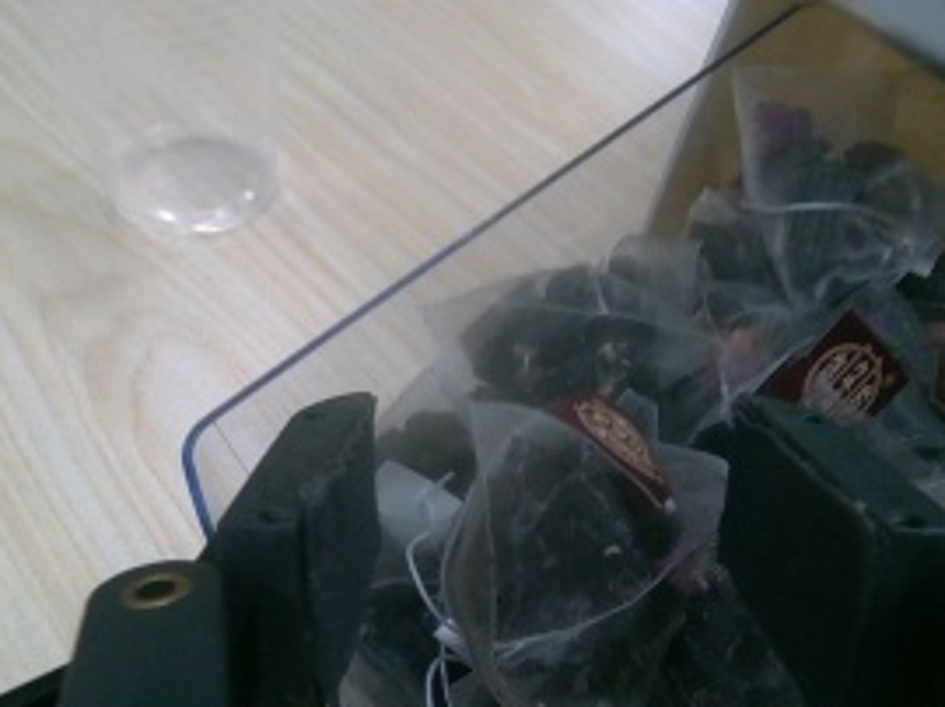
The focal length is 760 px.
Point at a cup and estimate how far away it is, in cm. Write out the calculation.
Location: (159, 43)
Endpoints: (71, 105), (274, 105)
Span in the image = 274 - 71 = 203 px
Actual span: about 6.5 cm
Depth = focal length * actual span / span in the image = 760 * 6.5 / 203 = 24.3 cm
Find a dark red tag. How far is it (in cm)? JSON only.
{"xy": [845, 379], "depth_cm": 13.5}
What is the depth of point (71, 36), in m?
0.266
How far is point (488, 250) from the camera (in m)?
0.134
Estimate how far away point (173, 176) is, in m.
0.223
